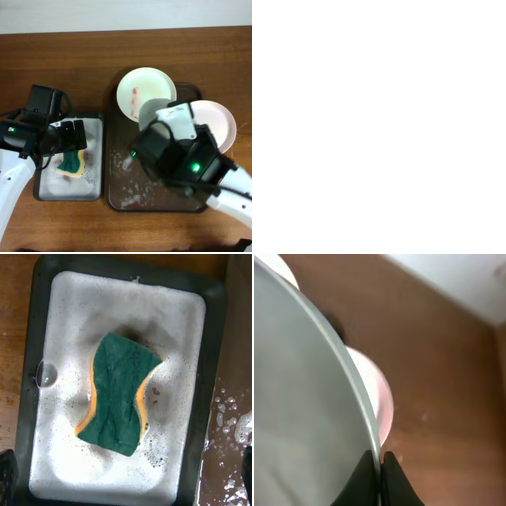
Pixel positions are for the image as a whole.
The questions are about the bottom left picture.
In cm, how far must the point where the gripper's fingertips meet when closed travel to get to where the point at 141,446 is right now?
17.8

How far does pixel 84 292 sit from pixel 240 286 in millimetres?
180

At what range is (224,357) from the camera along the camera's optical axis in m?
0.266

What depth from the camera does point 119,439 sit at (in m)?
0.233

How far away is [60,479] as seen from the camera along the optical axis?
26.5 centimetres

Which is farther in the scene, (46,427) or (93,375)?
(46,427)

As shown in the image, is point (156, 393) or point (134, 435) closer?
point (134, 435)

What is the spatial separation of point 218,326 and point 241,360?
5.3cm

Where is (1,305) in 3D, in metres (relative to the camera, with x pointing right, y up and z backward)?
(-0.137, 0.082, -0.251)

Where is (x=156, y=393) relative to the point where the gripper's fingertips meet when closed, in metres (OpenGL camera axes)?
(0.034, 0.019, -0.169)

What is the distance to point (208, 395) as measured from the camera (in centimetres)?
25.8

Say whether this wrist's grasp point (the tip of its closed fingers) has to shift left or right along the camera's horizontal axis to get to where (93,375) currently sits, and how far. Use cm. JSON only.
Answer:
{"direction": "left", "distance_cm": 3.5}

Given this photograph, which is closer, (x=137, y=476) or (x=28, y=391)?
(x=28, y=391)

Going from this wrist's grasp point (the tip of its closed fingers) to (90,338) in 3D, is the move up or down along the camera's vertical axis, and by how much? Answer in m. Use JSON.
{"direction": "up", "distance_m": 0.081}

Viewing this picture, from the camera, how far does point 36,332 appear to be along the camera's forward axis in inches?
9.56

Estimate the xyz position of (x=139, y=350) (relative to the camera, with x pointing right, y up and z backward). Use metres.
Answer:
(0.014, 0.029, -0.230)

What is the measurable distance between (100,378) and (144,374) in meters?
0.045

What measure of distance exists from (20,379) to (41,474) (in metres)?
0.112

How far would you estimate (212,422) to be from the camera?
271mm

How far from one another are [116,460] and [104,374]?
10.6cm

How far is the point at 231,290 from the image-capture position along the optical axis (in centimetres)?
26.1

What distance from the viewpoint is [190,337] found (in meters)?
0.261

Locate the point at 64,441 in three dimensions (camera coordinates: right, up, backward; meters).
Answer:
(-0.070, -0.070, -0.262)

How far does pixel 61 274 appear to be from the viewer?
0.813 feet

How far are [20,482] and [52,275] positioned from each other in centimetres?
22.7
